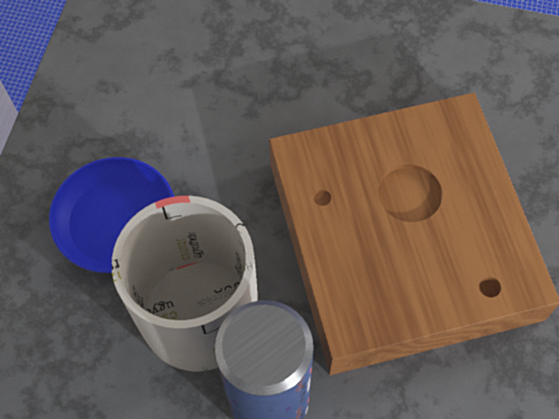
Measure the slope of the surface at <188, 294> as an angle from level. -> approximately 0°
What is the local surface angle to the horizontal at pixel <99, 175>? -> approximately 42°
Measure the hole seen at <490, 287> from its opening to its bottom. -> approximately 0.9 centimetres
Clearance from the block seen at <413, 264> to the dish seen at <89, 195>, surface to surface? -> approximately 7.6 centimetres
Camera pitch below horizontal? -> approximately 65°
